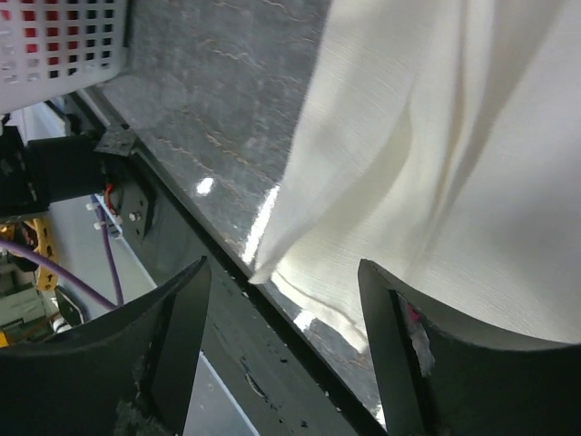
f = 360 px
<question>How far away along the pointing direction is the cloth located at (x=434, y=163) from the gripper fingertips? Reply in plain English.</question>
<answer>Looking down the gripper's axis, the fingertips are behind the cloth by 3.2 centimetres.</answer>
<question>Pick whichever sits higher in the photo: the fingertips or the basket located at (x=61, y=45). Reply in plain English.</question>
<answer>The basket located at (x=61, y=45) is higher in the photo.</answer>
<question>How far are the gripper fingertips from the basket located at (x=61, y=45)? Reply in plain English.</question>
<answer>The basket is located 22.8 centimetres from the end effector's fingertips.</answer>
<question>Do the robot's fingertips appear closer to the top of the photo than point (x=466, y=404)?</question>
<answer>Yes.</answer>
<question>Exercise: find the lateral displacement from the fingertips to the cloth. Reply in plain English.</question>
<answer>The left/right gap between the gripper fingers and the cloth measures 6.2 centimetres right.</answer>
